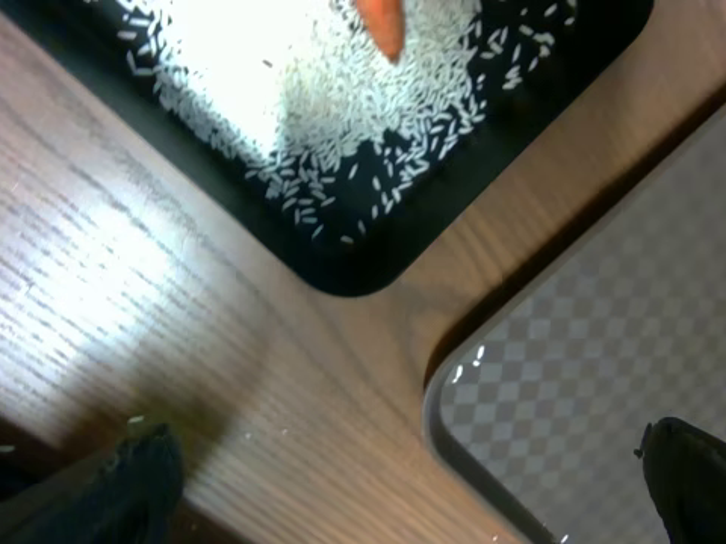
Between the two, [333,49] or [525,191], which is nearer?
[333,49]

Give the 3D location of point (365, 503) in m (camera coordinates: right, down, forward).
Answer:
(0.002, 0.130, 0.274)

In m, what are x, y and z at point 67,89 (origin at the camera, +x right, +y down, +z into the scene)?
(-0.111, -0.069, 0.196)

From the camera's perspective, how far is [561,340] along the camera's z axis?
0.875 ft

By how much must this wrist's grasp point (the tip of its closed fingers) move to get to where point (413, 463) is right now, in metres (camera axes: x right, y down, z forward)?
(0.021, 0.073, 0.177)

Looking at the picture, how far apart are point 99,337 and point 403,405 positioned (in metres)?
0.147

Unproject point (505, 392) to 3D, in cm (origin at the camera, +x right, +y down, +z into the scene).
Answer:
(8.0, 6.7, 26.9)

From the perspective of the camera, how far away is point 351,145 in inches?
8.53

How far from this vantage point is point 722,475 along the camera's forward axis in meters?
0.068

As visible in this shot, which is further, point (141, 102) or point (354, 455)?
point (354, 455)

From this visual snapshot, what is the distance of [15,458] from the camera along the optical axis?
23.3cm

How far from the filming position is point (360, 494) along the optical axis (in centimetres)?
27.1

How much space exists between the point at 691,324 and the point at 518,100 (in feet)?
0.593

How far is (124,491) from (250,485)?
19.2cm

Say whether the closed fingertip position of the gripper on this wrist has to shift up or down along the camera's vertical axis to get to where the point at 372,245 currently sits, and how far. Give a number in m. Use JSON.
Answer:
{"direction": "up", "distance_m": 0.046}

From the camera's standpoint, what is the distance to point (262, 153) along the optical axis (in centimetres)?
21.1

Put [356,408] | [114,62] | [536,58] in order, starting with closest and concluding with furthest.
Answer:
[114,62] < [536,58] < [356,408]

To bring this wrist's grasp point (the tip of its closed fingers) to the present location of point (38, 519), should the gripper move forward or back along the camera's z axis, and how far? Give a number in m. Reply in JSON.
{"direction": "back", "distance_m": 0.030}

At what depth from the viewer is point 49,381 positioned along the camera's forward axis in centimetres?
22.6

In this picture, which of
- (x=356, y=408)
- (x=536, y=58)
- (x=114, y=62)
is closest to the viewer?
(x=114, y=62)

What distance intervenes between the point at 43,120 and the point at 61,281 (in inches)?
2.53

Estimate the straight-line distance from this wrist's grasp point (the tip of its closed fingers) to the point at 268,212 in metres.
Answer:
0.145

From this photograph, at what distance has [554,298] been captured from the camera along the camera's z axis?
25.8cm

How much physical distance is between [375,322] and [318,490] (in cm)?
9.9

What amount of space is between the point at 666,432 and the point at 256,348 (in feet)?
0.610

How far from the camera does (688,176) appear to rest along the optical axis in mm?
254

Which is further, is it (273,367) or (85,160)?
(273,367)
